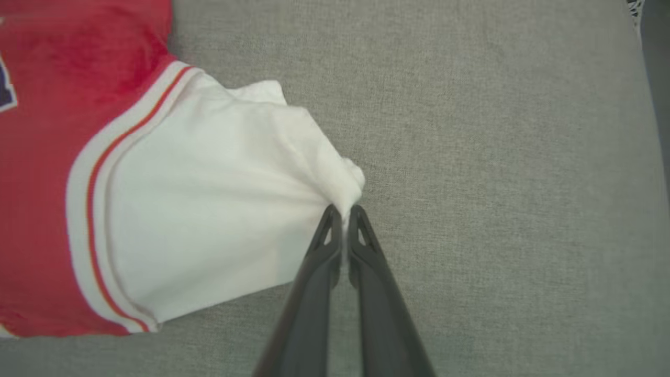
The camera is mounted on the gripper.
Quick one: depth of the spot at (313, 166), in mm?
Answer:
about 117 mm
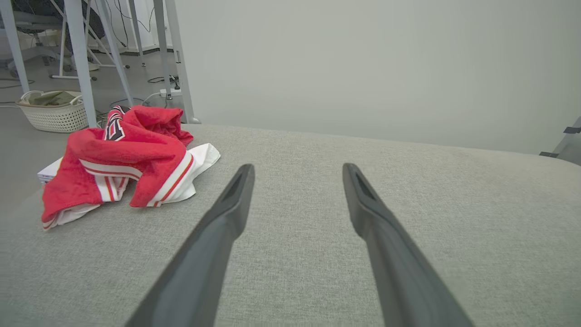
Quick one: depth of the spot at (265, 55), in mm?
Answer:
about 608 mm
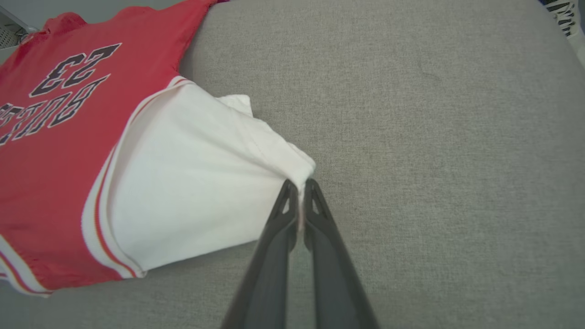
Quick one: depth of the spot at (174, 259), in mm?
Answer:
about 134 mm
